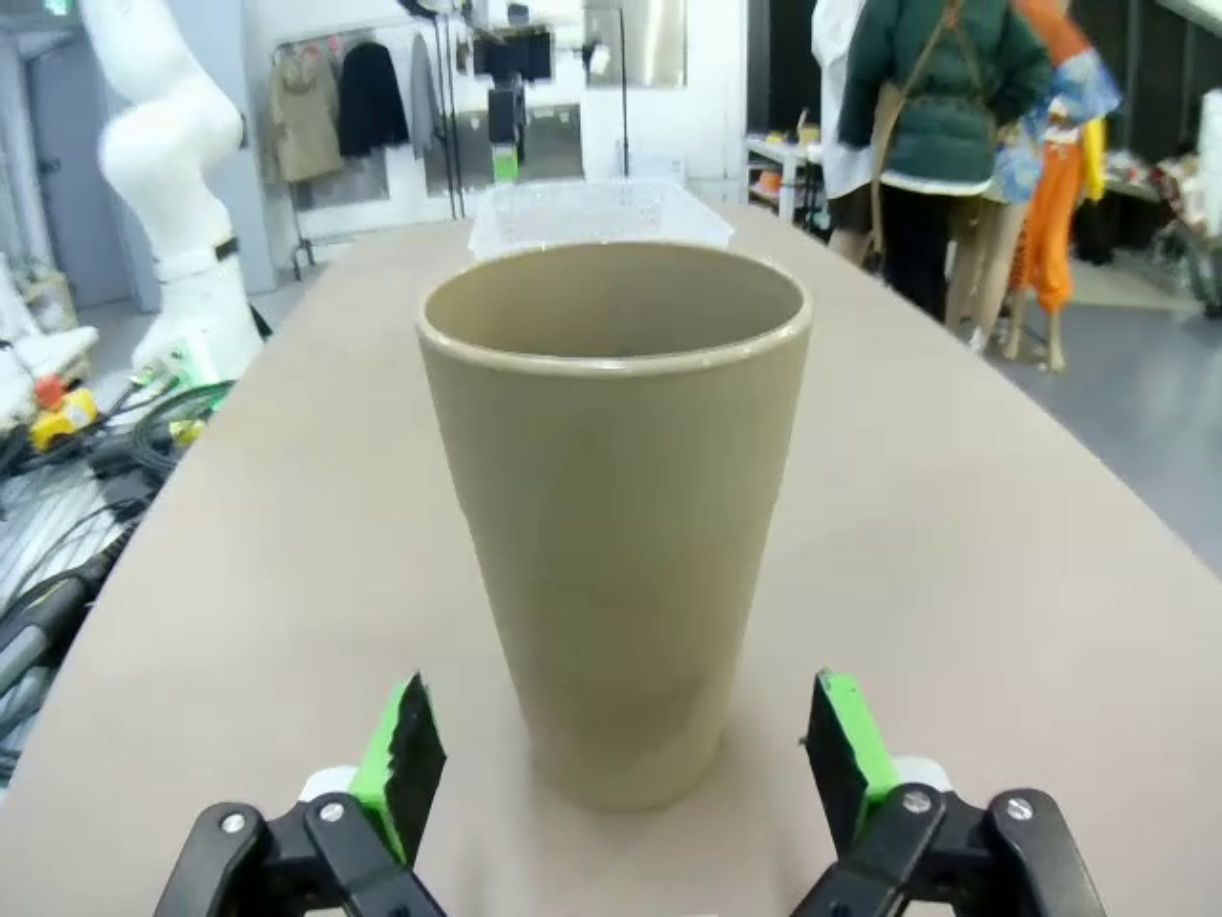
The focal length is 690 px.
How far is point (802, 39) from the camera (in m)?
3.398
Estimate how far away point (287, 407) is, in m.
0.450
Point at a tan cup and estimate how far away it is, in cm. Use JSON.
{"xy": [617, 383], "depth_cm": 11.8}
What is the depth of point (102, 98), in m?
2.699
